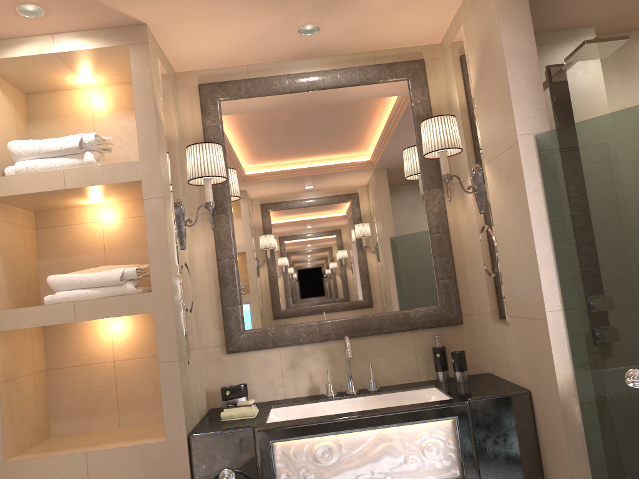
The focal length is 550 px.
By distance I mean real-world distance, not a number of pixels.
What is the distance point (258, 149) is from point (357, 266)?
2.43 feet

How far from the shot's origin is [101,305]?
2138mm

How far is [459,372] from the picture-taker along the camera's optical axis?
2459mm

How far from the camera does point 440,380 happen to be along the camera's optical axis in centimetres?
253

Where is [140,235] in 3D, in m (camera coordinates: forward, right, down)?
(2.54, -0.82, -0.02)

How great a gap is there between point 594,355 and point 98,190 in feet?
12.3

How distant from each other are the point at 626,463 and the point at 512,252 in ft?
9.09

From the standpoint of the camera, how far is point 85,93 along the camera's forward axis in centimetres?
260

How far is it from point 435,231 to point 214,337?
1166 millimetres

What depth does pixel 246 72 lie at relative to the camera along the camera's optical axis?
2756 millimetres

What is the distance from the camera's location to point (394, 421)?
207cm

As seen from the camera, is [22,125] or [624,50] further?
[624,50]

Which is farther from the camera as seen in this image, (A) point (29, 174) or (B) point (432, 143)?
(B) point (432, 143)

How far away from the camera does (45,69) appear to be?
237 cm

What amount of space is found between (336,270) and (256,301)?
0.41 m

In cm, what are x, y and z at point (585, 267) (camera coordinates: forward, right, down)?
(446, 214, 22)

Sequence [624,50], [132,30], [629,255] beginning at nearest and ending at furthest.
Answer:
[132,30], [624,50], [629,255]

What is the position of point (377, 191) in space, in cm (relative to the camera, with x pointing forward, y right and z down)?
(269, 28, -23)

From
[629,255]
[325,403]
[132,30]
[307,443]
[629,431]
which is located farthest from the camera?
[629,255]

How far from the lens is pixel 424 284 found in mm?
2649

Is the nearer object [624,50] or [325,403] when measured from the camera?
[325,403]

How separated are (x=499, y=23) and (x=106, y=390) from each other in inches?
87.5

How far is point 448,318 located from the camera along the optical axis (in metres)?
2.61
